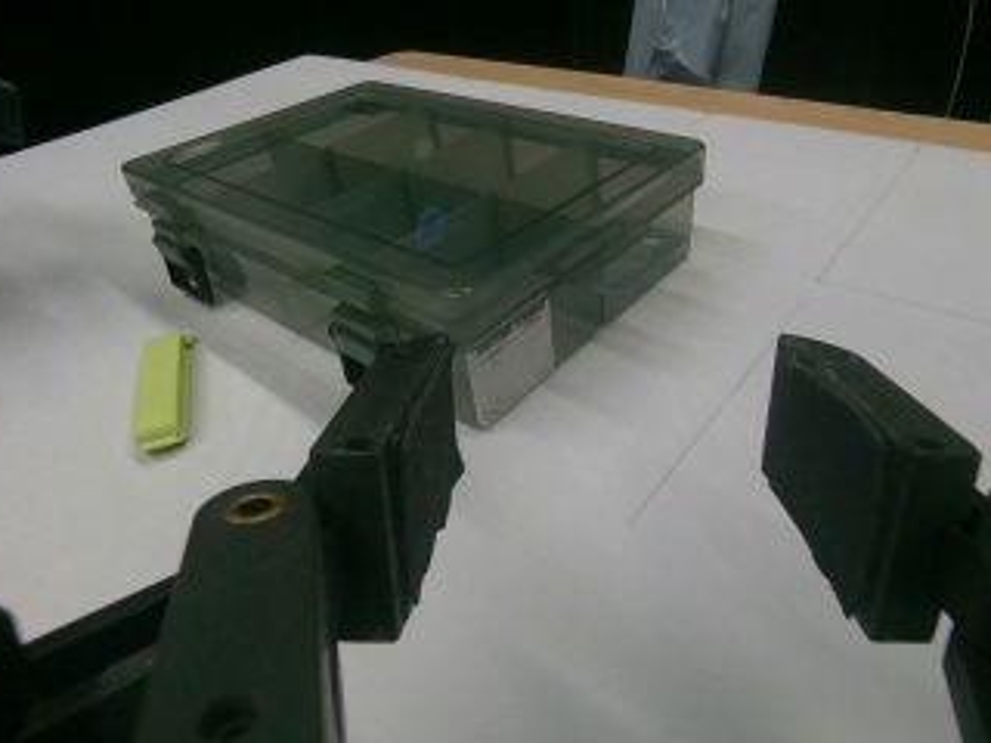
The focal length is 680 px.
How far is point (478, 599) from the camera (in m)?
0.159
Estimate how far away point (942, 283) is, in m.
0.247
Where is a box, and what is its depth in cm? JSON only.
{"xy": [397, 212], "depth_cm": 26.7}
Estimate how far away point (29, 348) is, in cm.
26.4
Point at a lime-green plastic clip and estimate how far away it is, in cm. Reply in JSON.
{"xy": [162, 419], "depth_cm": 20.7}
